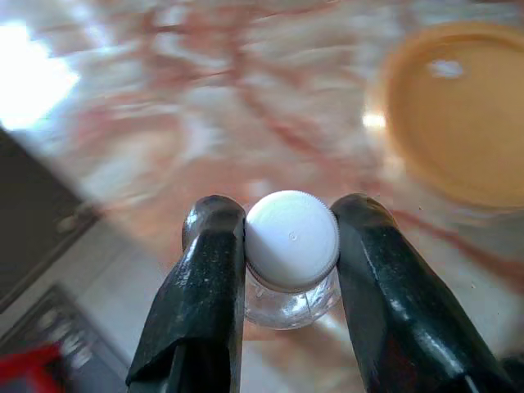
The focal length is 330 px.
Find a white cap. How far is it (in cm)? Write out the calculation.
Location: (291, 229)
Opposite edges: (292, 191), (292, 291)
Size in pixels = 291 - 191 = 100 px
Physical size ~ 2.9 cm
Depth = focal length * physical size / size in pixels = 330 * 2.9 / 100 = 9.6 cm
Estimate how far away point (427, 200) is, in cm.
17.9
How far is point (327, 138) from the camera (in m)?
0.257
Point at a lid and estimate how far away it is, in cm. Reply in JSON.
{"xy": [453, 86], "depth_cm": 20.7}
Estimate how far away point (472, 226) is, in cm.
22.5
